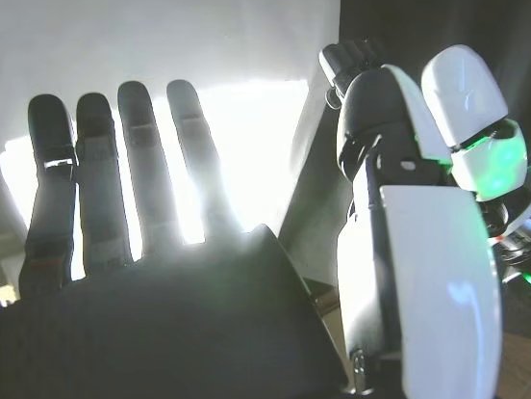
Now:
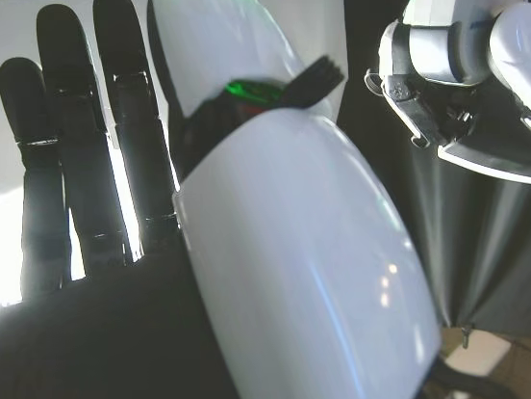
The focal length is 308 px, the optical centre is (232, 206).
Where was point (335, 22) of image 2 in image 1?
[326, 39]
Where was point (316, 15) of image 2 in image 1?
[311, 31]
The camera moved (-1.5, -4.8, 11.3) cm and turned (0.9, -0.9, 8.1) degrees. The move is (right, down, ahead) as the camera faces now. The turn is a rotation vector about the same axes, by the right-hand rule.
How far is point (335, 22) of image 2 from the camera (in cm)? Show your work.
In image 1: (326, 39)
Lens distortion: small
With the camera's turn undone = (326, 39) rotated by (-0.9, 0.9, -8.1) degrees = (306, 33)
Shift in x = 306 - 335 = -29 px
Pixels from centre = 306 - 232 = 74 px
Depth = (focal length * move right - pixels from centre * move ahead) / shift = (308 * (-1.5) - 74 * 11.3) / (-29) = (-462 - 836.2) / (-29) = -1298.2 / (-29) = 44.8 cm
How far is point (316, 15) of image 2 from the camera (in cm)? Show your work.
In image 1: (311, 31)
Lens distortion: small
With the camera's turn undone = (311, 31) rotated by (-0.9, 0.9, -8.1) degrees = (290, 27)
Shift in x = 290 - 316 = -26 px
Pixels from centre = 290 - 232 = 58 px
Depth = (focal length * move right - pixels from centre * move ahead) / shift = (308 * (-1.5) - 58 * 11.3) / (-26) = (-462 - 655.4) / (-26) = -1117.4 / (-26) = 43.0 cm
